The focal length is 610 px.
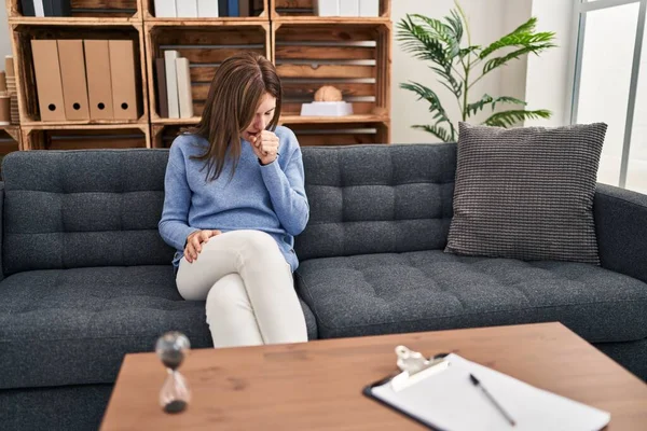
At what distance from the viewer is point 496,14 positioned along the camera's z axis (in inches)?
132

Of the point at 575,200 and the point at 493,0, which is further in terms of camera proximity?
the point at 493,0

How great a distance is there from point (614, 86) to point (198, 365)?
8.49ft

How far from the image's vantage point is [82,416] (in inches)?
59.2

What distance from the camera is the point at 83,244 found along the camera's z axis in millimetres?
1913

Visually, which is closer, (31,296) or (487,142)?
(31,296)

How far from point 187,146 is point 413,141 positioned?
6.20 ft

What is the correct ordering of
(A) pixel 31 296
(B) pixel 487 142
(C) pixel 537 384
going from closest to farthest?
(C) pixel 537 384 → (A) pixel 31 296 → (B) pixel 487 142

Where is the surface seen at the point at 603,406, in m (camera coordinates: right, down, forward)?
(0.43, 0.29, 0.93)

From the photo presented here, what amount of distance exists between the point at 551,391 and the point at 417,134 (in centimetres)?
258

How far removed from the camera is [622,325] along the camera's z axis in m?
1.66

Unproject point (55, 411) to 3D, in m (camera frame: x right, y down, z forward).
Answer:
(-0.65, 0.48, 1.49)

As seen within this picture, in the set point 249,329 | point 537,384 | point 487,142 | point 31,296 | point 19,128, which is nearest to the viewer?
point 537,384

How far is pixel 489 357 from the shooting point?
109 cm

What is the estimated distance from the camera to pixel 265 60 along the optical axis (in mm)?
1761

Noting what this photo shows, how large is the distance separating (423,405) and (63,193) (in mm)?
1454

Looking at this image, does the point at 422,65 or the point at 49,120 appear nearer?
the point at 49,120

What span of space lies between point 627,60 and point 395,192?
1.47 meters

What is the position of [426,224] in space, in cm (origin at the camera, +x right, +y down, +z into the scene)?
(35, 3, 210)

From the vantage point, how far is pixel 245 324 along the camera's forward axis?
53.3 inches

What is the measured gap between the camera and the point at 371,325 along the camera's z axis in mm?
1531

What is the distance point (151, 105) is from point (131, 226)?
3.48ft

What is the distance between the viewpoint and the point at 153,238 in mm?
1951
